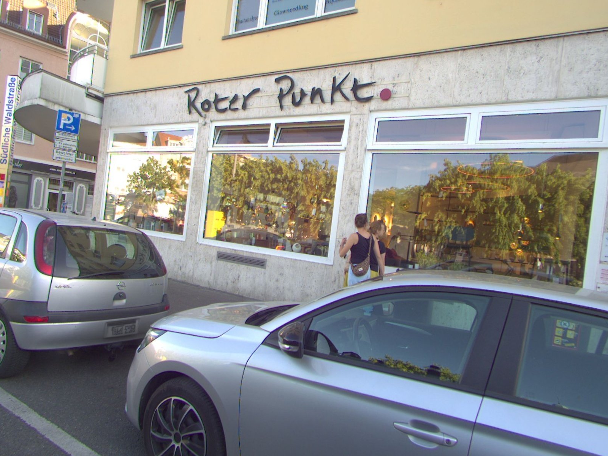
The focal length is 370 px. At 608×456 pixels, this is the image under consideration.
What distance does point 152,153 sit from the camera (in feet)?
29.7

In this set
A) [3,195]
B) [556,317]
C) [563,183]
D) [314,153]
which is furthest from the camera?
[3,195]

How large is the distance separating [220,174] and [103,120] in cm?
412

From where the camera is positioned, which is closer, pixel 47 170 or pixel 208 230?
pixel 208 230

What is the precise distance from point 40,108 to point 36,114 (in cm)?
82

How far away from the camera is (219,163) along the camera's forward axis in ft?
27.9

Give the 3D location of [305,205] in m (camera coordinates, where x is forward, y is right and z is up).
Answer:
(12.21, 0.03, 0.72)

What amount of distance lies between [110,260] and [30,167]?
975 inches

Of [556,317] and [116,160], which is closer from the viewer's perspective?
[556,317]

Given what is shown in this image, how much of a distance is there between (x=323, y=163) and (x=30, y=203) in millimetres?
20743

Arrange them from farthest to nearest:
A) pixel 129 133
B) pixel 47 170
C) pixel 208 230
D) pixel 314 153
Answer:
pixel 47 170 → pixel 129 133 → pixel 208 230 → pixel 314 153

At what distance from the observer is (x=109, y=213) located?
10045mm

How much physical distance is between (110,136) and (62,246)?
7714 mm

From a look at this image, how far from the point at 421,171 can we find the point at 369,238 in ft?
23.3

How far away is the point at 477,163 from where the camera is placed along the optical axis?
6.59m

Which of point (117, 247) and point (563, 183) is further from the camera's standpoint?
point (563, 183)

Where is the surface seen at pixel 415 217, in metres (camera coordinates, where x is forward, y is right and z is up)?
(11.36, 3.29, 0.30)

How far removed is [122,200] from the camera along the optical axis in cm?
1045

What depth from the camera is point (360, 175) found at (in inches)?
256

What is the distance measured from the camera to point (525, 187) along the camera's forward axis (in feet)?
41.6

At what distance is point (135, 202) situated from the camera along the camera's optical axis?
32.6ft

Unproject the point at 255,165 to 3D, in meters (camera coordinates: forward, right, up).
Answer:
(15.62, -2.06, 2.52)

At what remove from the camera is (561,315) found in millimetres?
1546
